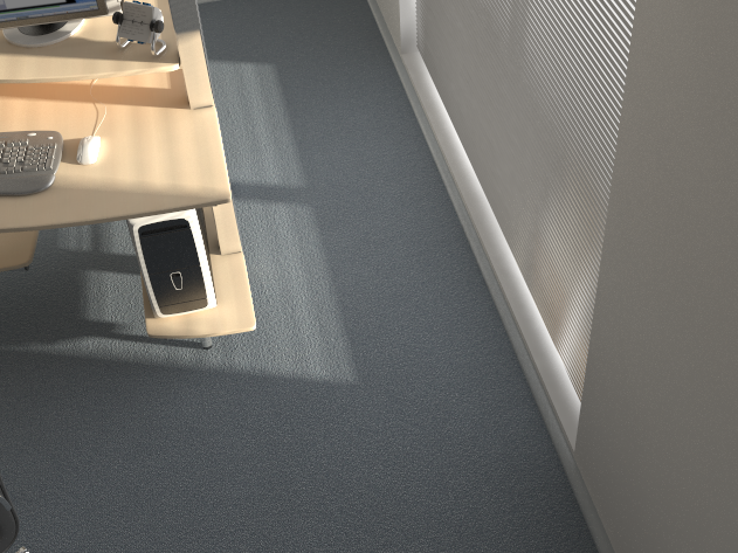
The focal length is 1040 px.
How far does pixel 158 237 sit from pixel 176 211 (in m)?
0.30

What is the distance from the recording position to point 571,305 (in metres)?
2.86

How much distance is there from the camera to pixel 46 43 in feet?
9.60

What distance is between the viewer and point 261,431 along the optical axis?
9.99ft

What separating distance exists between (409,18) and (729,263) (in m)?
2.64

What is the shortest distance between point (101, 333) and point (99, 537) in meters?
0.74

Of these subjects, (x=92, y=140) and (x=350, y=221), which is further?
(x=350, y=221)

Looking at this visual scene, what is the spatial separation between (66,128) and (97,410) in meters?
0.86

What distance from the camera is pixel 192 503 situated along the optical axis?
289 cm

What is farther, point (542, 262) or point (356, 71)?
point (356, 71)

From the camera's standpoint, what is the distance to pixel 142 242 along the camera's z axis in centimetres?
293

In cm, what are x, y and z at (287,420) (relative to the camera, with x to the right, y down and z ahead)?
(-24, 42, 307)

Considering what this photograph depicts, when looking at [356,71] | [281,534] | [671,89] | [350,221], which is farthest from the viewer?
[356,71]

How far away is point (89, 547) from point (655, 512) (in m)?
1.47

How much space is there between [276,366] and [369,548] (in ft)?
2.23

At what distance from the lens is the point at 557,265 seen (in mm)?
2915

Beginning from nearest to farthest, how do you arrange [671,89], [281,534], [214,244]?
[671,89]
[281,534]
[214,244]

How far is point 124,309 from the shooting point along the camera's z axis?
3.41 meters

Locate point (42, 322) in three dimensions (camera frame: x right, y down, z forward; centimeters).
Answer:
(-108, 15, 339)

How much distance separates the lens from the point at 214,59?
441cm

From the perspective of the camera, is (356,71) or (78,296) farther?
(356,71)

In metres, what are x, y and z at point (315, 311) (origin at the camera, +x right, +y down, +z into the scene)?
(-0.17, 0.11, 3.36)

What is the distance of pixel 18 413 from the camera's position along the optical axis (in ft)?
10.3
